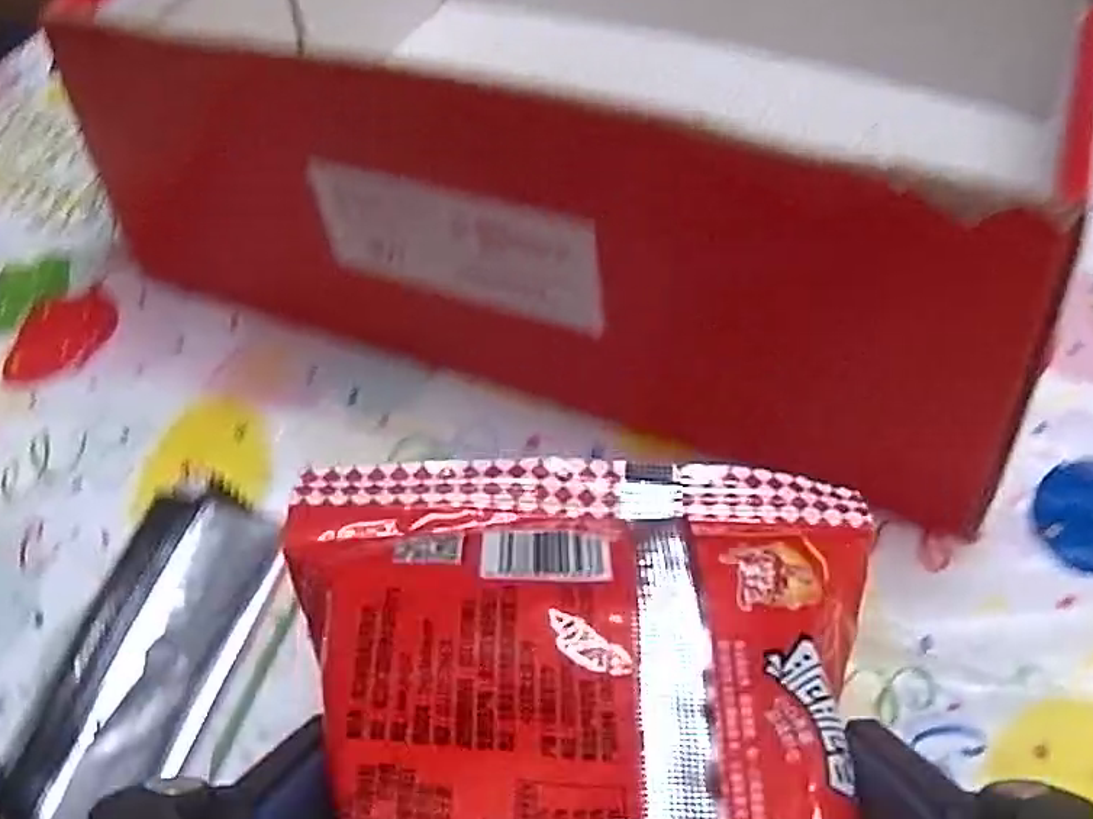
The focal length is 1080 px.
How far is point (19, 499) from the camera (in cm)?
29.2
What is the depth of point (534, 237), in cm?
24.4
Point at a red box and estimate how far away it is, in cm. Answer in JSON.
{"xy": [813, 150], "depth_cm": 19.1}
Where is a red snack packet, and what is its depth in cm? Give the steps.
Position in the image: (589, 751)
Edges: (328, 754), (843, 729)
Apparent size = √((843 − 328)² + (754 − 729)²) = 516 px
Actual size ≈ 6.4 cm
Depth = focal length × actual size / apparent size = 1080 × 6.4 / 516 = 13.4 cm
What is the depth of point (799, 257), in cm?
21.3
